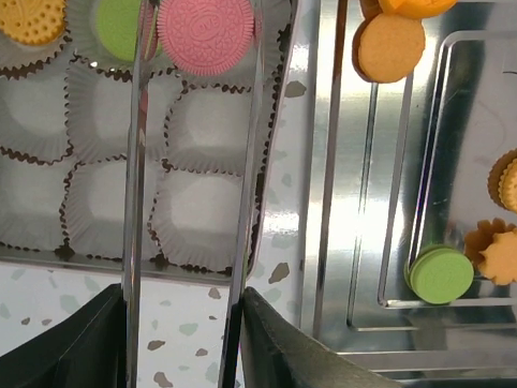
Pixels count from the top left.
With pixel x increasing to the right, is the green cookie at column 120, row 20's x-coordinate minus the image centre's x positive or negative? Answer: negative
If the photo is flipped horizontally, on which side of the orange cookie at column 24, row 1 would the green cookie at column 120, row 20 appear: left or right? Answer: left
